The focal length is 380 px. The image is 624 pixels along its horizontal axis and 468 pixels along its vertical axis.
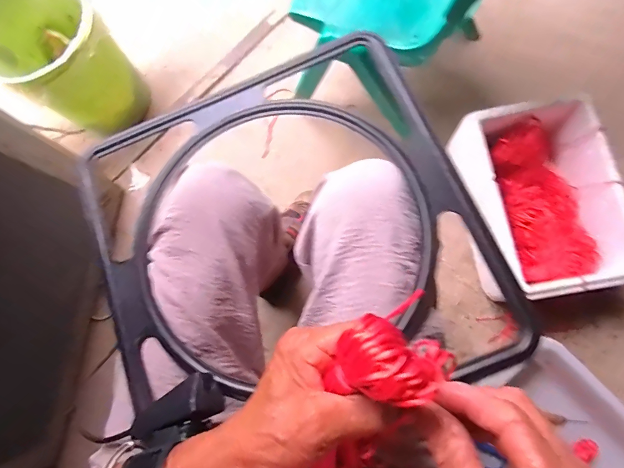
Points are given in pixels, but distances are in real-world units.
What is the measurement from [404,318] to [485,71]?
2.442 feet

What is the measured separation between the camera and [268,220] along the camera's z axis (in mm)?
376

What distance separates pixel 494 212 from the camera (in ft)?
2.151

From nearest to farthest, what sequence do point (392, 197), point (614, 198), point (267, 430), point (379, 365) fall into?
point (379, 365) < point (267, 430) < point (392, 197) < point (614, 198)

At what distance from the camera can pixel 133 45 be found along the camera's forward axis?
0.868 metres

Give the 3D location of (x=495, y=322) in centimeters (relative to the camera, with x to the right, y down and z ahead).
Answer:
(36.0, 17.6, 74.9)

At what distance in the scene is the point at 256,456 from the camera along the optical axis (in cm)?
20.7

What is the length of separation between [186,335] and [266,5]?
103.0 cm

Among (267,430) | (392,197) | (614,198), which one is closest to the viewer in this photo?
(267,430)

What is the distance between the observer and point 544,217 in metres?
0.720

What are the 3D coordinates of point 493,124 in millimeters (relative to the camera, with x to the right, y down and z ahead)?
(327, -197, 685)

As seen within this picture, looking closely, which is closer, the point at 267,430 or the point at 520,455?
the point at 520,455

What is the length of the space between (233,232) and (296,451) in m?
0.188

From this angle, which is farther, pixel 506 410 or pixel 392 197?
pixel 392 197

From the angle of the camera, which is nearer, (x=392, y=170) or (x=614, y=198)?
(x=392, y=170)

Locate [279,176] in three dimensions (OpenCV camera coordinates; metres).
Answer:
(-0.075, -0.132, 0.859)

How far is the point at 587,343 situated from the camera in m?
0.742

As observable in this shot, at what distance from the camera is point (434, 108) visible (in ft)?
2.745

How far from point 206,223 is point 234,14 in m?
0.933

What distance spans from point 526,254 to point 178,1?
3.204ft

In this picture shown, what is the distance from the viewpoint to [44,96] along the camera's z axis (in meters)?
0.693

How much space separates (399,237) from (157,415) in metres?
0.230

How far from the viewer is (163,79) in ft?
3.228
